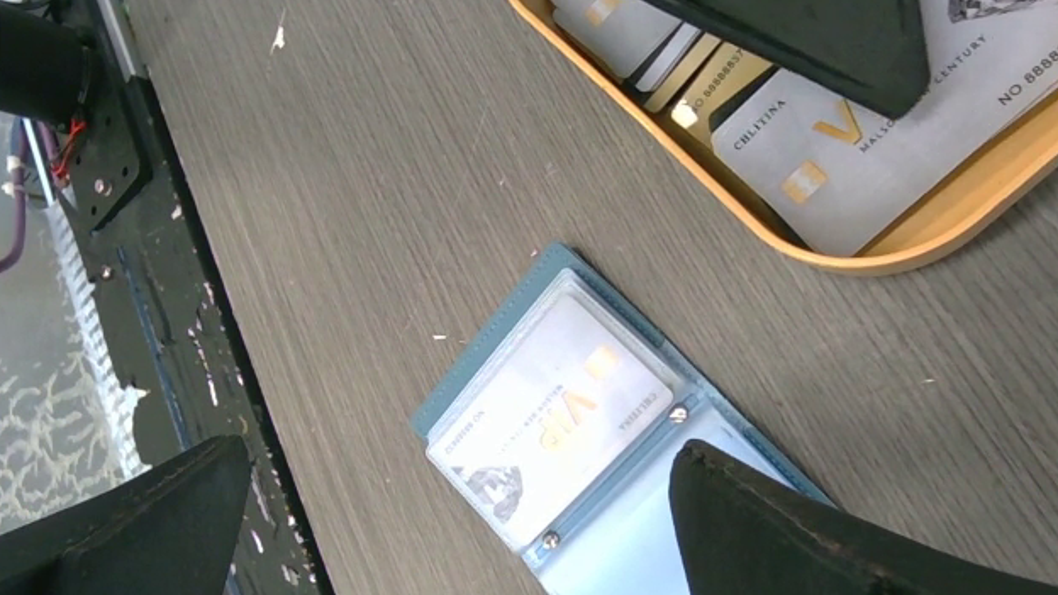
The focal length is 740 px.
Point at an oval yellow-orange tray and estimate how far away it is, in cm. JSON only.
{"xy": [1028, 151], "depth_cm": 19.5}
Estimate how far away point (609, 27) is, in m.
0.26
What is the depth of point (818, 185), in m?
0.23
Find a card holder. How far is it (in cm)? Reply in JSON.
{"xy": [599, 551], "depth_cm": 27.0}
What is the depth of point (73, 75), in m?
0.45
